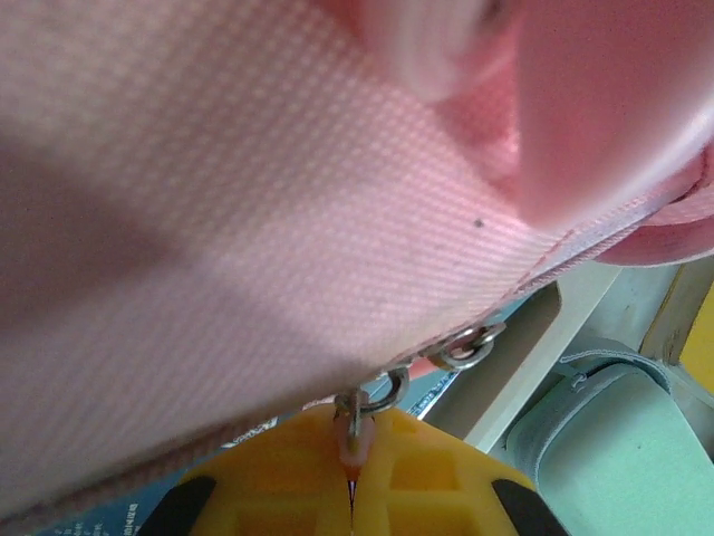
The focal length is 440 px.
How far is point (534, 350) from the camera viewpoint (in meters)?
0.174

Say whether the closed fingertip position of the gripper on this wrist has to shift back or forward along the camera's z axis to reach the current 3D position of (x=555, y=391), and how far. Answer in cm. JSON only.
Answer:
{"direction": "forward", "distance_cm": 11.2}

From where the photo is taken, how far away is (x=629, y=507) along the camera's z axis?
7.23 inches

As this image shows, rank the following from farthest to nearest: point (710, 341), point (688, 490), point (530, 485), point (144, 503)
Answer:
point (710, 341)
point (688, 490)
point (144, 503)
point (530, 485)

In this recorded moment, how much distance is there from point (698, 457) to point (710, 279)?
0.342 feet

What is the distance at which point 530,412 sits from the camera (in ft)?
0.682

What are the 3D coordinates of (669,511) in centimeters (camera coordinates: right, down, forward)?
(13.8, 10.6, 18.8)

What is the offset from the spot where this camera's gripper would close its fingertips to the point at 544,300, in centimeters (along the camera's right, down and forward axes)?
(7.9, -2.1, 9.0)

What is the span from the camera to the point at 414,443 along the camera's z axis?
0.074 m

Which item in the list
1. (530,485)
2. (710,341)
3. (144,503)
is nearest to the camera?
(530,485)

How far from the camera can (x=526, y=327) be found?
0.183 meters

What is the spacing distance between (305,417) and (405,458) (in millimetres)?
23

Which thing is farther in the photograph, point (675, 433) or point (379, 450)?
point (675, 433)

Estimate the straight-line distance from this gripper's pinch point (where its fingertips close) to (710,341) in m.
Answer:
0.224

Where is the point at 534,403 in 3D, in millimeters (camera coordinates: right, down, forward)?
(89, 66, 213)

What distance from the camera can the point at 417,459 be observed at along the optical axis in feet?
0.232

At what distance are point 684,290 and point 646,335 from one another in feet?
0.108

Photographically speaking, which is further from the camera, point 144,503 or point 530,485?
point 144,503

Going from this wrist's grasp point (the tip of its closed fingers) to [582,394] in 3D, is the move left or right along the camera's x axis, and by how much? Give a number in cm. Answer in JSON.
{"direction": "right", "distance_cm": 10.0}

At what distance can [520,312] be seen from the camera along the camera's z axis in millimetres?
190

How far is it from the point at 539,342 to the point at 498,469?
0.120 metres

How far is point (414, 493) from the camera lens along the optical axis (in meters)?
0.060

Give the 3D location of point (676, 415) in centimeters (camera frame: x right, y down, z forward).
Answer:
(14.1, 6.4, 18.8)

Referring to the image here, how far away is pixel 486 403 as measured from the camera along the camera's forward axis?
6.93 inches

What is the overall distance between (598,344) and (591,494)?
0.249 feet

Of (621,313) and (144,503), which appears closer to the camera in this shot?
(144,503)
